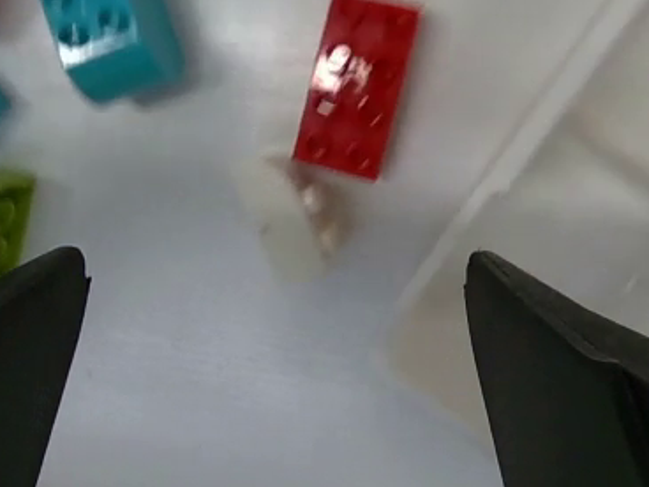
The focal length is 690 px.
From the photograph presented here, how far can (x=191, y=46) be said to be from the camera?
26.4 centimetres

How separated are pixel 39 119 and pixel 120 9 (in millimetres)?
77

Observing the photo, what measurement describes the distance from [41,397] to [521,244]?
0.599 ft

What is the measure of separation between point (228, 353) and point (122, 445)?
0.217ft

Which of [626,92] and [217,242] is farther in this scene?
[217,242]

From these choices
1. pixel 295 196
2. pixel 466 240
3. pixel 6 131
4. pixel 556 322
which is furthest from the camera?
pixel 6 131

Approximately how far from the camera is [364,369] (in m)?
0.280

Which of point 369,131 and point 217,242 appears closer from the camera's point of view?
point 369,131

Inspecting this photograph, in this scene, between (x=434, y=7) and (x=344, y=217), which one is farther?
(x=344, y=217)

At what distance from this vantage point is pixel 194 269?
283 millimetres

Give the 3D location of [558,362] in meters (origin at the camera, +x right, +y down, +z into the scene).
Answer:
(0.032, 0.016, 0.099)

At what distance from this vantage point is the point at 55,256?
136 millimetres

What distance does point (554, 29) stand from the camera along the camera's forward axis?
0.243m

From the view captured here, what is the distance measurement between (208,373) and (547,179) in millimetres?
155

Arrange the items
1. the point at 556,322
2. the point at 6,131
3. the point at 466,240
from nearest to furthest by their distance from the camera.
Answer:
the point at 556,322
the point at 466,240
the point at 6,131

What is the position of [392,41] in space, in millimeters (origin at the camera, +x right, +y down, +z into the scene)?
(23, -70, 235)

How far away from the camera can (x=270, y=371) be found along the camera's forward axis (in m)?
0.287

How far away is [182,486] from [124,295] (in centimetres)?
8.6

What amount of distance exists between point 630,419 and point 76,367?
0.870ft

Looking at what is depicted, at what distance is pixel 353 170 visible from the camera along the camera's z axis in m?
0.247

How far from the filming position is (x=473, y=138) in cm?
25.5

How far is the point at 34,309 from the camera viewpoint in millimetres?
122

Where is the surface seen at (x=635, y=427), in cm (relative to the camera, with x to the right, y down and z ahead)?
(3.4, 2.0, 7.8)
